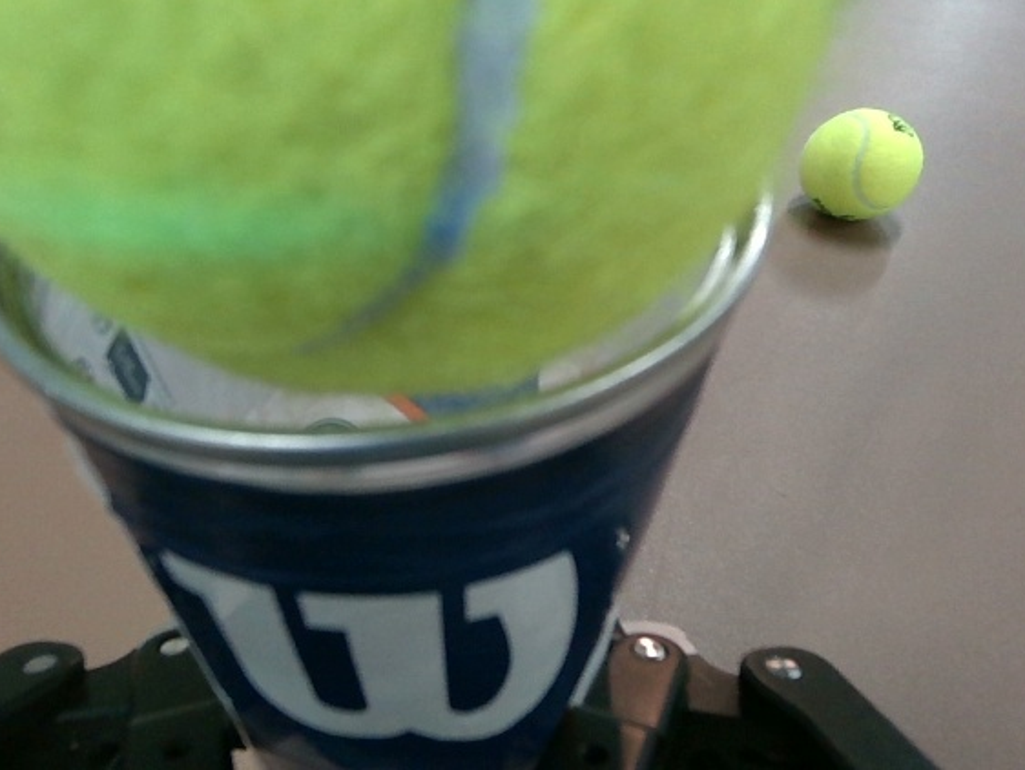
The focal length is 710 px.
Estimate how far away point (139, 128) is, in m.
0.047
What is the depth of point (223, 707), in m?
0.092
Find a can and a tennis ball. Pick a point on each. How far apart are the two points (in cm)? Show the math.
Can: at (387, 579), depth ≈ 6.0 cm
Tennis ball: at (861, 163), depth ≈ 41.2 cm
Difference across the image ≈ 26.6 cm
Depth difference = 41.2 − 6.0 = 35.2 cm
Distance = √(difference across the image² + depth difference²) = √(26.6² + 35.2²) = 44.1 cm
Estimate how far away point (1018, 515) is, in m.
0.277
